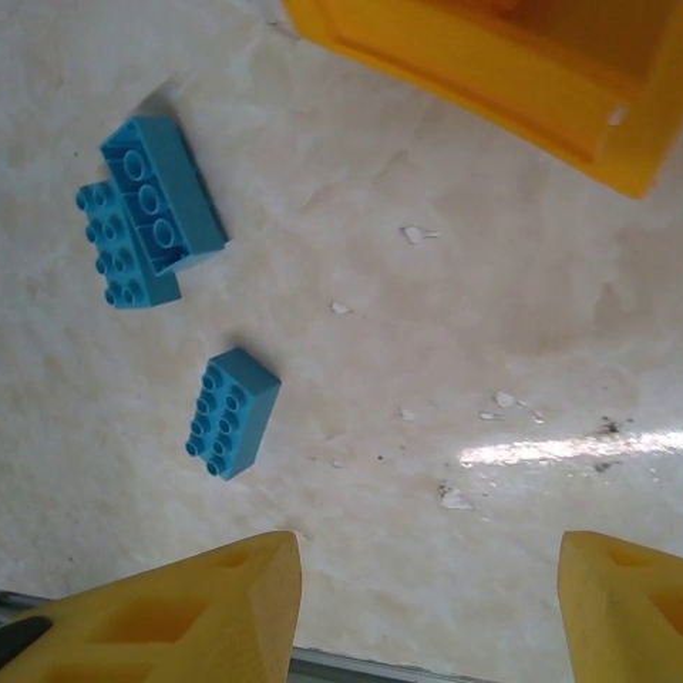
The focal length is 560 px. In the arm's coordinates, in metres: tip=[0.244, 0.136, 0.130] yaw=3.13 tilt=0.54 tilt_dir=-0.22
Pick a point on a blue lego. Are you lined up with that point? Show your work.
Blue lego: pixel (241, 390)
Spot straight below the gripper: (606, 347)
Gap right in the picture ≈ -0.161 m
Gap up in the picture ≈ -0.043 m
Picture right, in the arm's axes = (cos(yaw), sin(yaw)) = (cos(3.13), sin(3.13)) = (-1.000, 0.012)
Picture up, in the arm's axes = (-sin(yaw), cos(yaw)) = (-0.012, -1.000)
Move = gap right × picture right + gap up × picture up = -0.161 × (-1.000, 0.012) + (-0.043) × (-0.012, -1.000) = (0.162, 0.041) m
New position = tip + move = (0.244, 0.136) + (0.162, 0.041) = (0.406, 0.177) m
Distance to move = √(0.162² + 0.041²) = 0.167 m
Lined up (within 0.02 m)? 0.167 ≥ 0.02, so no
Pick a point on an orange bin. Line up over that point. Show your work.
Orange bin: pixel (594, 78)
Spot straight below the gripper: (606, 347)
Gap right in the picture ≈ 0.000 m
Gap up in the picture ≈ 0.080 m
Picture right, in the arm's axes = (cos(yaw), sin(yaw)) = (cos(3.13), sin(3.13)) = (-1.000, 0.012)
Picture up, in the arm's axes = (-sin(yaw), cos(yaw)) = (-0.012, -1.000)
Move = gap right × picture right + gap up × picture up = 0.000 × (-1.000, 0.012) + 0.080 × (-0.012, -1.000) = (-0.001, -0.080) m
New position = tip + move = (0.244, 0.136) + (-0.001, -0.080) = (0.243, 0.056) m
Distance to move = √((-0.001)² + (-0.080)²) = 0.080 m
Lined up already (within 0.02 m)? 0.080 ≥ 0.02, so no
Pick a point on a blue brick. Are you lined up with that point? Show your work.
Blue brick: pixel (148, 157)
Spot straight below the gripper: (606, 347)
Gap right in the picture ≈ -0.193 m
Gap up in the picture ≈ 0.063 m
Picture right, in the arm's axes = (cos(yaw), sin(yaw)) = (cos(3.13), sin(3.13)) = (-1.000, 0.012)
Picture up, in the arm's axes = (-sin(yaw), cos(yaw)) = (-0.012, -1.000)
Move = gap right × picture right + gap up × picture up = -0.193 × (-1.000, 0.012) + 0.063 × (-0.012, -1.000) = (0.192, -0.065) m
New position = tip + move = (0.244, 0.136) + (0.192, -0.065) = (0.436, 0.071) m
Distance to move = √(0.192² + (-0.065)²) = 0.203 m
Lined up (within 0.02 m)? 0.203 ≥ 0.02, so no
